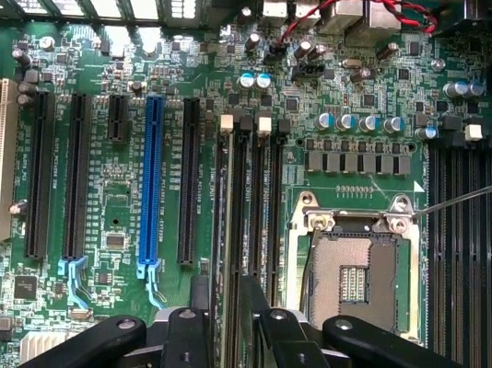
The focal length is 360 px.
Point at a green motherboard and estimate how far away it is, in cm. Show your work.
Pixel: (333, 167)
Edge pixels: (222, 29), (226, 333)
Size in pixels = sqrt((226 - 222)^2 + (333 - 29)^2) = 304 px
Actual size: about 17.2 cm
Depth = focal length * actual size / size in pixels = 360 * 17.2 / 304 = 20.4 cm
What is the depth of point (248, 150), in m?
0.205
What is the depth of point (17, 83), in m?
0.195
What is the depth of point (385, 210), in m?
0.207
